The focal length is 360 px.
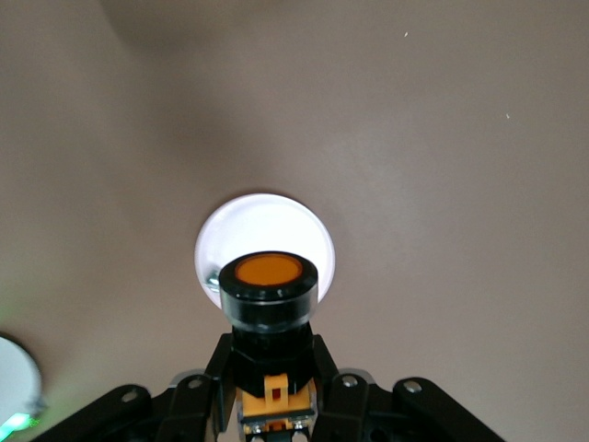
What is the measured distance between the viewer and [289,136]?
461 millimetres

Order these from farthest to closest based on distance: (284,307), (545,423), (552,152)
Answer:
(545,423) > (552,152) > (284,307)

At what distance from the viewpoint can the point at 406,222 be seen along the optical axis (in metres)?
0.487

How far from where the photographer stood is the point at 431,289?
509mm

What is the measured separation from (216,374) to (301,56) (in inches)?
16.09

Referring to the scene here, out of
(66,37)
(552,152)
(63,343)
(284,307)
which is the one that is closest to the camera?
(284,307)

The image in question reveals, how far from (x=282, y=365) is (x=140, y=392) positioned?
0.046 metres

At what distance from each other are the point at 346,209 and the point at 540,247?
0.920 feet

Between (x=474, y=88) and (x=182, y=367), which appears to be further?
(x=182, y=367)

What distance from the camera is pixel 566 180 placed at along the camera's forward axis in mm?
475

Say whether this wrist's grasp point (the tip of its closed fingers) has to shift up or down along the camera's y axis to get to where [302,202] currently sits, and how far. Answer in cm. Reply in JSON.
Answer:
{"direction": "up", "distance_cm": 8.7}

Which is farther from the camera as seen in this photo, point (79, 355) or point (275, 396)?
point (79, 355)

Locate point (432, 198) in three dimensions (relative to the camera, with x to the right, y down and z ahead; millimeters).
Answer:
(183, -32, 480)

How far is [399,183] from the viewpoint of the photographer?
47.5cm

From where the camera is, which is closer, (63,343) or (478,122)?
(478,122)

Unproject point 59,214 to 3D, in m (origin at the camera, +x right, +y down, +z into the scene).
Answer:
(-0.324, -0.011, 0.482)

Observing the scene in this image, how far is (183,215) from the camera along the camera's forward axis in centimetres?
48.3

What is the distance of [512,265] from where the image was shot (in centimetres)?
50.1

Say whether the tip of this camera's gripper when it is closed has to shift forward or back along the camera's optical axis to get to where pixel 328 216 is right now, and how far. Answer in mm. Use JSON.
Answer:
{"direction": "forward", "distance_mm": 321}

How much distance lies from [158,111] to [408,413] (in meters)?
0.454

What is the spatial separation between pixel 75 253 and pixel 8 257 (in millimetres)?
94

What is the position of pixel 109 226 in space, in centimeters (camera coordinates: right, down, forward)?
(-25.6, 0.5, 48.6)

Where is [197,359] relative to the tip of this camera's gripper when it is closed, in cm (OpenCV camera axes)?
(-13.8, 14.6, 36.9)

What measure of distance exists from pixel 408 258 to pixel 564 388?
33.4cm

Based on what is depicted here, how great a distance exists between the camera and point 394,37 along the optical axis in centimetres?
43.4

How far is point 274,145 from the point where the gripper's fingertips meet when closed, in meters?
0.340

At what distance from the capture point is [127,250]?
494mm
